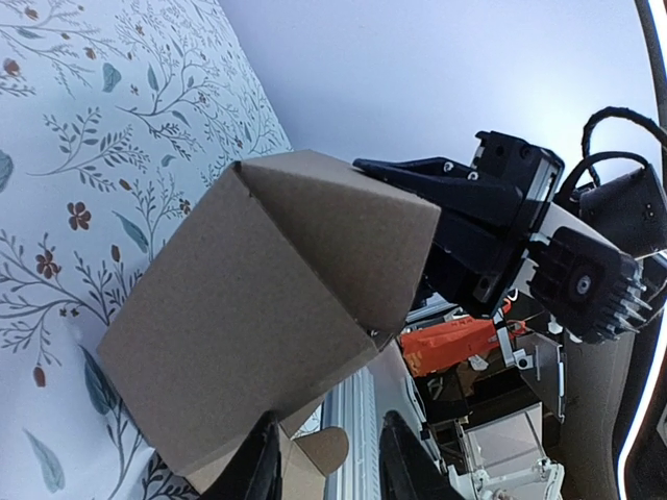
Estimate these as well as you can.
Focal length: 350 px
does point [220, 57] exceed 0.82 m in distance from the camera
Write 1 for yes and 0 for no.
0
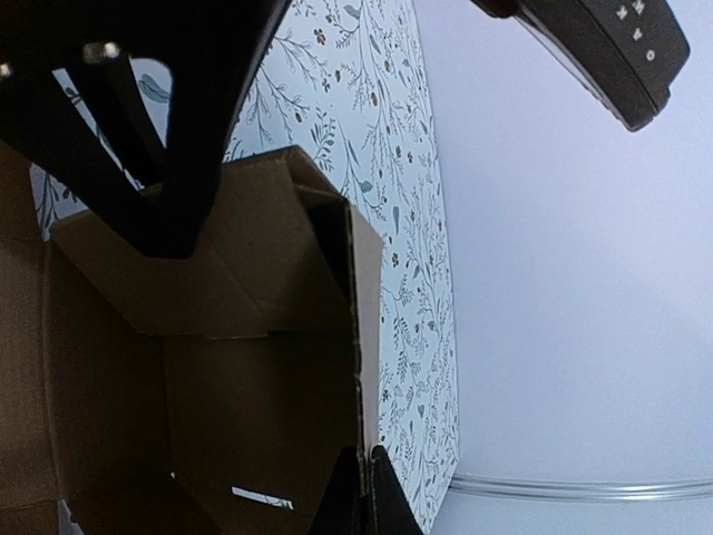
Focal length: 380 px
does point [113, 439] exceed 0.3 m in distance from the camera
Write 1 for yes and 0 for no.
0
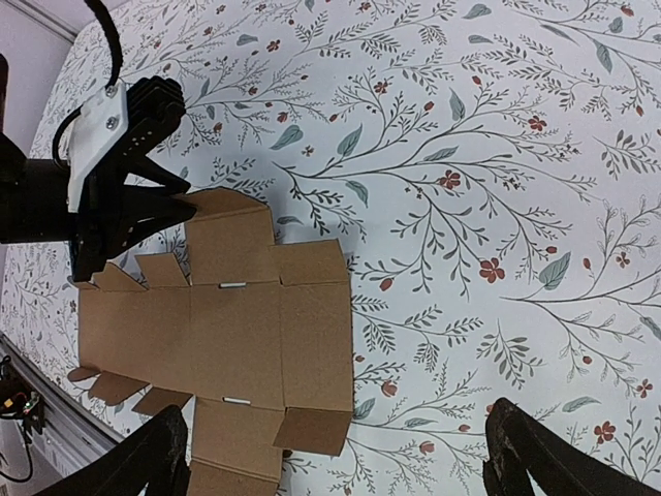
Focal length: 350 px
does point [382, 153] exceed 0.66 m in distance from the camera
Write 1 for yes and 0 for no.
0
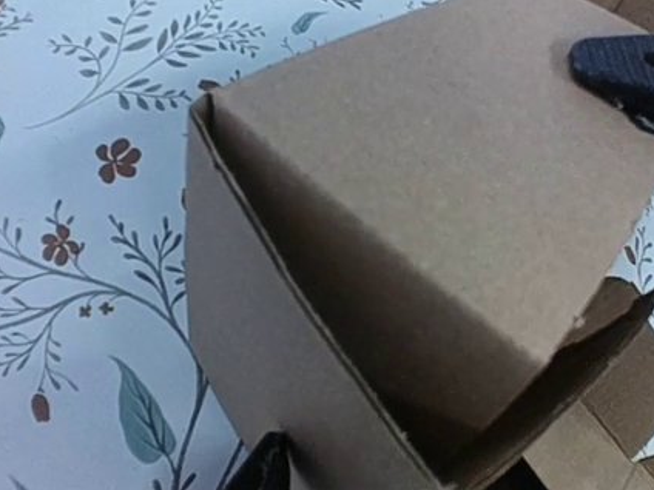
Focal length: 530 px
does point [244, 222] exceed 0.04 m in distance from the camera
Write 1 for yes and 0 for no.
1
